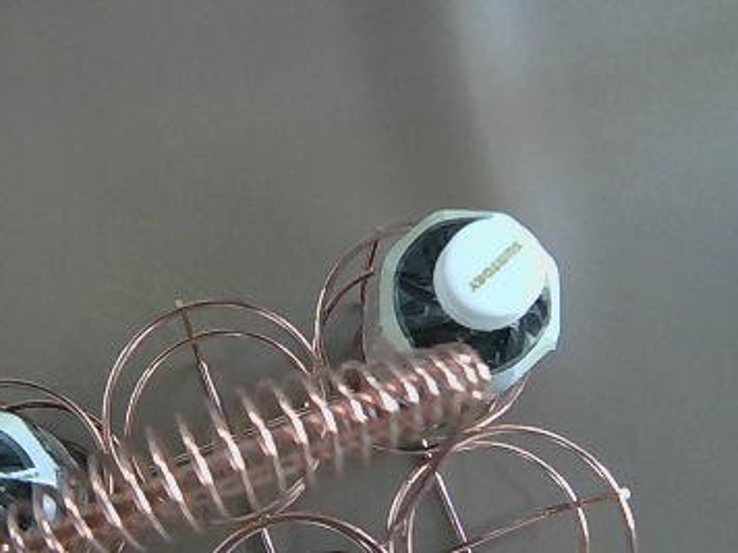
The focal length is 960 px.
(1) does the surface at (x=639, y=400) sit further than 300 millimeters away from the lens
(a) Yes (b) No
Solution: (a)
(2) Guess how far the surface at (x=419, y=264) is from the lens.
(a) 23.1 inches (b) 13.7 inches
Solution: (b)
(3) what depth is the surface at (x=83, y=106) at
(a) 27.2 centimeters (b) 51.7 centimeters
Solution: (b)
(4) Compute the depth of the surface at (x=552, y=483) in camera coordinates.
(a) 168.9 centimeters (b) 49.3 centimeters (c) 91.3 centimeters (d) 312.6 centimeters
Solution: (b)
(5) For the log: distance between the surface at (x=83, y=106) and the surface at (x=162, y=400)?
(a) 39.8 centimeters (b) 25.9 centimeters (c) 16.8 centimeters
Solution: (c)
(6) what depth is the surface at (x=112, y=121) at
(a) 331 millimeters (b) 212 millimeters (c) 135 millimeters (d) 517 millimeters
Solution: (d)
